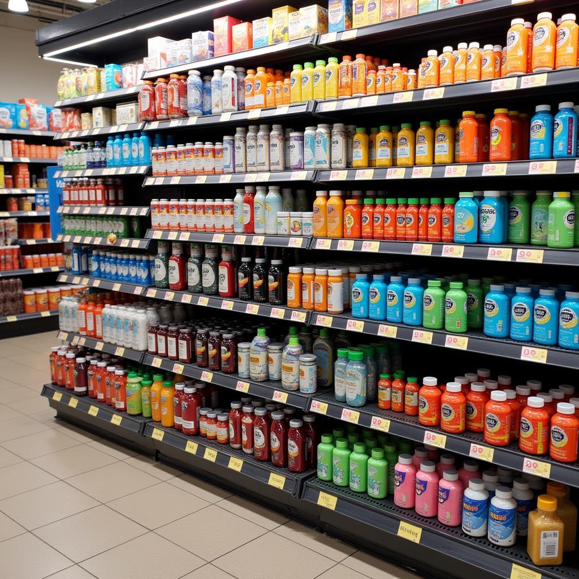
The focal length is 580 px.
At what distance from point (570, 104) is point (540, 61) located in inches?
8.0

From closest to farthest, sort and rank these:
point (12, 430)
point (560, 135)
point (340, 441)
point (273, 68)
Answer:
1. point (560, 135)
2. point (340, 441)
3. point (273, 68)
4. point (12, 430)

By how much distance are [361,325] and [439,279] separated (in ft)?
1.48

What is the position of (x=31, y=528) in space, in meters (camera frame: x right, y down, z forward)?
(-1.37, 1.27, 3.09)

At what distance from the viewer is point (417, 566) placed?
2645 mm

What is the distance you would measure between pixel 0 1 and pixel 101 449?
778 centimetres

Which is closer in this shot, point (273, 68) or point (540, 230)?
point (540, 230)

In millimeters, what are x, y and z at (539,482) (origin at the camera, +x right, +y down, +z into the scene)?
(1073, 825, 2488)

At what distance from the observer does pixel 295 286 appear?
318 cm

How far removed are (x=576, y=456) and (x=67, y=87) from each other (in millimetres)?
4518

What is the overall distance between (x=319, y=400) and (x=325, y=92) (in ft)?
5.25

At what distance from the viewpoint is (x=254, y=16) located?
372 centimetres

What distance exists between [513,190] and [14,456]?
11.8 ft

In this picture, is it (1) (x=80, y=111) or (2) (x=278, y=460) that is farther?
(1) (x=80, y=111)

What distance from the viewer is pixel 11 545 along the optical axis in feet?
9.61

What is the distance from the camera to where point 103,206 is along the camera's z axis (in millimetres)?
4445

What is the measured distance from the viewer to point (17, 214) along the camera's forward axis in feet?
25.5

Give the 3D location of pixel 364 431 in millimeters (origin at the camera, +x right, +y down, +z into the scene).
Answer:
(400, 756, 3098)

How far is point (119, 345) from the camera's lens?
4312mm

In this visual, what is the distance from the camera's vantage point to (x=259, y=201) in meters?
3.34

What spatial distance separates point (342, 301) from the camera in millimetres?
3064

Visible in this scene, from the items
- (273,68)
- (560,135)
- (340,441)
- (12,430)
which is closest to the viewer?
(560,135)

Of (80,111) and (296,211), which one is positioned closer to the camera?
(296,211)
